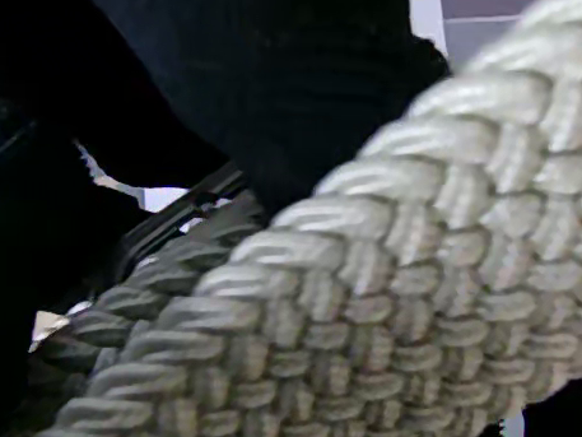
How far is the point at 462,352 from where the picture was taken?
7.0 cm.
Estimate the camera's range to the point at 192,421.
It's about 6.5 cm away.
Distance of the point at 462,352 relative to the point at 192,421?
Roughly 2.8 cm in a straight line.
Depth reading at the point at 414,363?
The point at 414,363 sits about 6.9 cm away.
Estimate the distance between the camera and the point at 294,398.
About 6.8 cm.
